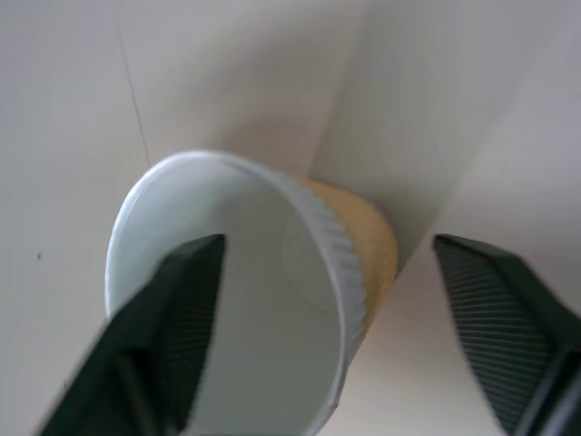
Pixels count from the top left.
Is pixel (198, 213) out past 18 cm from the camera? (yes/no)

No.

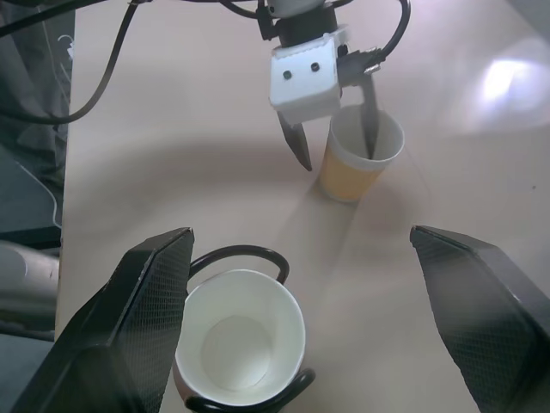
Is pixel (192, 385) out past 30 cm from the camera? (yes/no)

No.

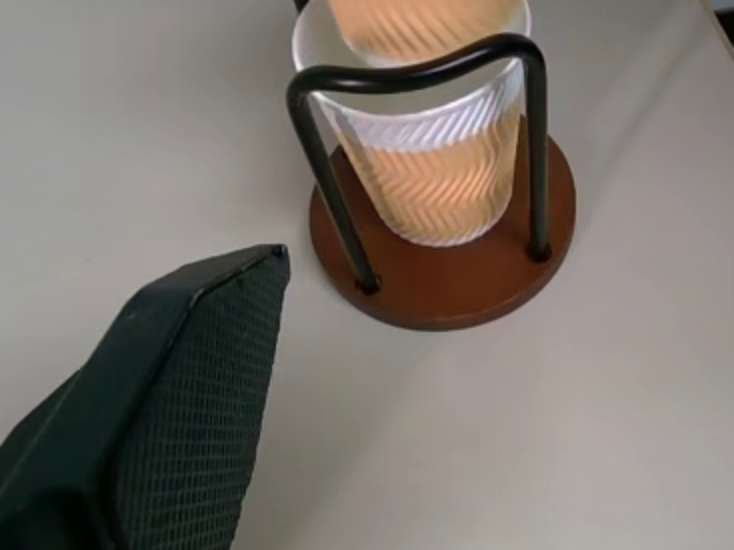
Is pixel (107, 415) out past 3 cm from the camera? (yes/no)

Yes.

